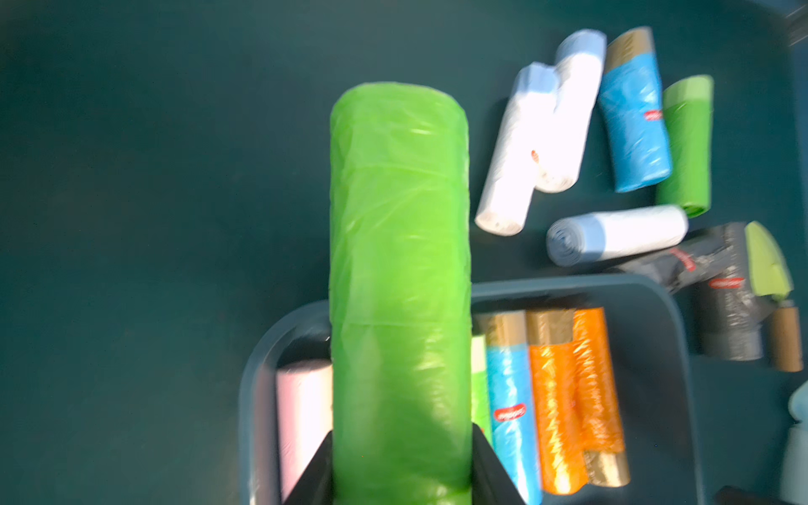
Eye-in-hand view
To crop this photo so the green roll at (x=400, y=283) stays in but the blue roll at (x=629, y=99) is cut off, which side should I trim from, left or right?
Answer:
right
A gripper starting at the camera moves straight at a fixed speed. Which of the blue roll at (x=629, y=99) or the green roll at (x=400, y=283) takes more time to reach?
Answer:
the blue roll
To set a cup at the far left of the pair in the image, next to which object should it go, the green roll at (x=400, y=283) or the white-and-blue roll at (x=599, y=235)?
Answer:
the green roll
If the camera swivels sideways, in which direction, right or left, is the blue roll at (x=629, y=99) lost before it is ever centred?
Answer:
left
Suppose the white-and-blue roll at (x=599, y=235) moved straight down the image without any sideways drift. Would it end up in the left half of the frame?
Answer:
no
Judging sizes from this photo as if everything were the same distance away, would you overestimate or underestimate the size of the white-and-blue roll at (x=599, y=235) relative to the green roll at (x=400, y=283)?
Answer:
underestimate
